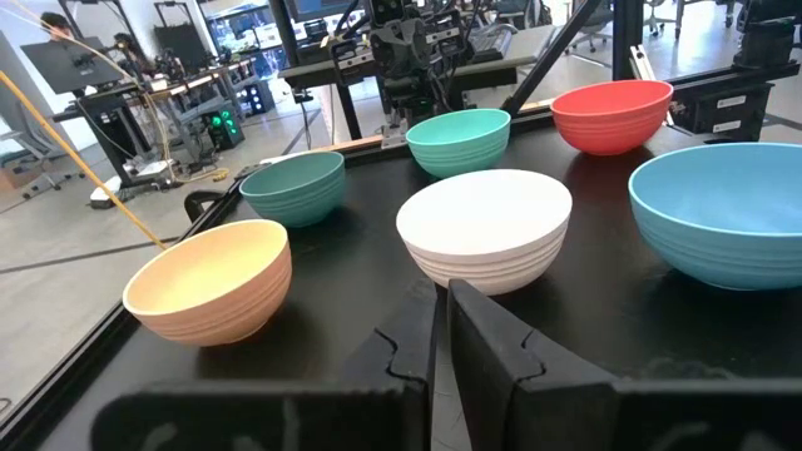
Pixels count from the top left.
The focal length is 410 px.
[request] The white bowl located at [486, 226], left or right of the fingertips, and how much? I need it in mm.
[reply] right 72 millimetres
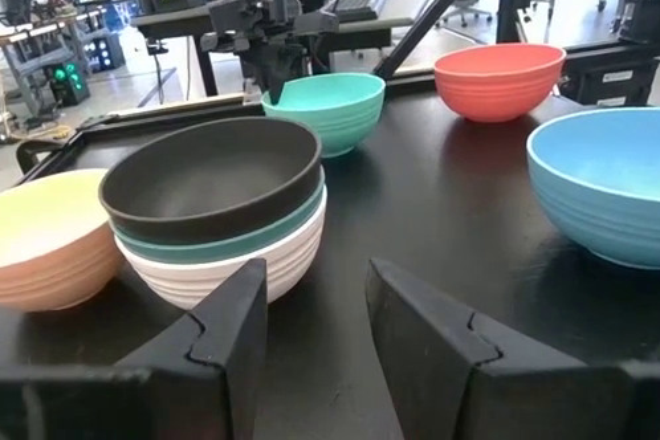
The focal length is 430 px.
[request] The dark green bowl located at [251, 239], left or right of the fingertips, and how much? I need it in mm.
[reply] left 26 millimetres
